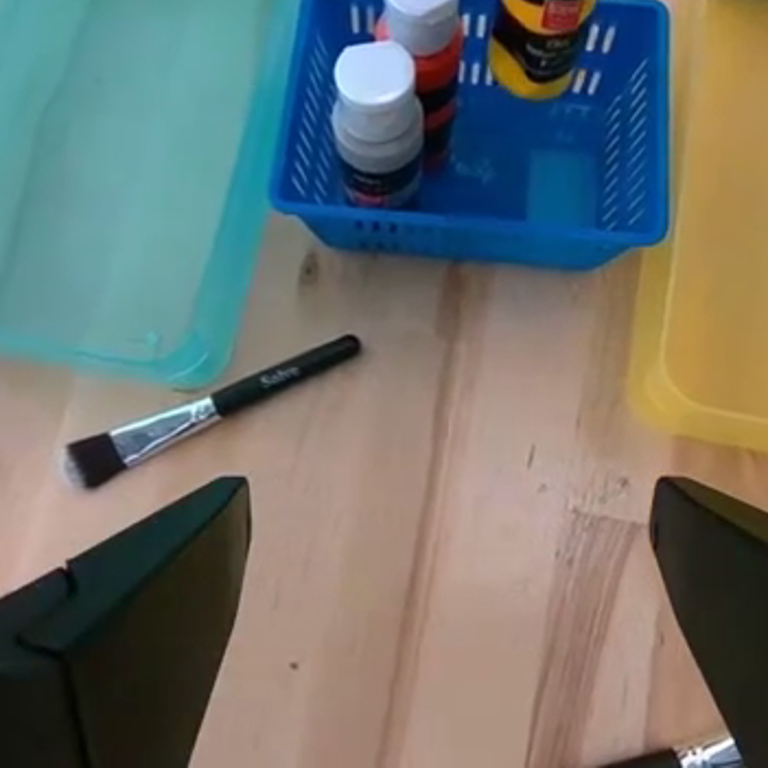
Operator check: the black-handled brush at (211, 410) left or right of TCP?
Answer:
left
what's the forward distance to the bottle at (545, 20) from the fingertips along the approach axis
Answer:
approx. 0.178m
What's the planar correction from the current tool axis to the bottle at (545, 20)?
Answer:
right 0.043m and up 0.090m
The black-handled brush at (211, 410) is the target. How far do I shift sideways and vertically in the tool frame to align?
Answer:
left 0.088m and down 0.059m
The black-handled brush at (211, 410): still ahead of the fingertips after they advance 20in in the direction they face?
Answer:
no
